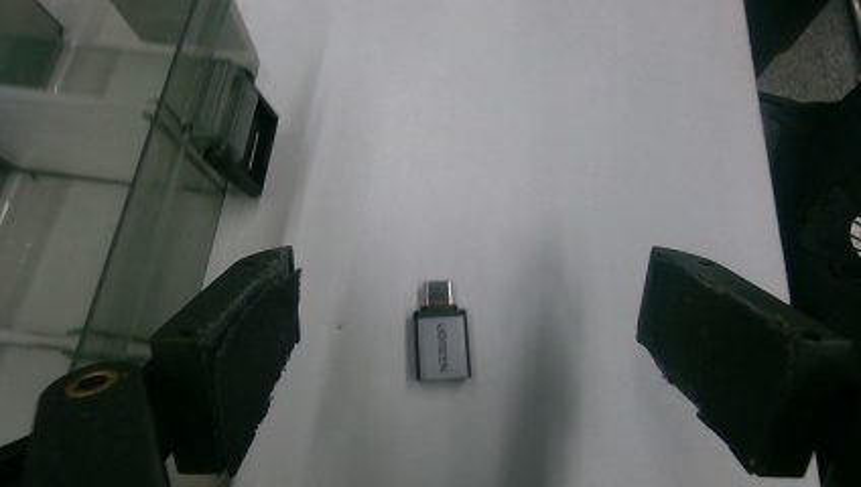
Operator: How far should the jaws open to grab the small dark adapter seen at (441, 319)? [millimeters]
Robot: 14 mm.
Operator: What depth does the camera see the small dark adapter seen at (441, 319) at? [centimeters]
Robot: 11.9 cm.
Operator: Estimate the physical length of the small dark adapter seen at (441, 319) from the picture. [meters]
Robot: 0.027 m.
